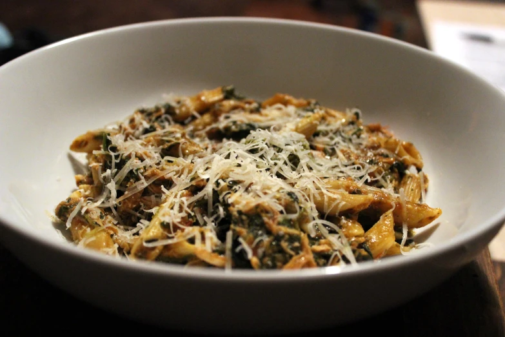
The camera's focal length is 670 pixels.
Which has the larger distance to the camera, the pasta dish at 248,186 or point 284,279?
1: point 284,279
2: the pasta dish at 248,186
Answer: 2: the pasta dish at 248,186
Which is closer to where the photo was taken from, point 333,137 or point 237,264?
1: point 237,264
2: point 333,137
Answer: 1: point 237,264
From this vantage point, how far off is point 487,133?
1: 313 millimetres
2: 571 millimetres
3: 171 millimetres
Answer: 1: 313 millimetres
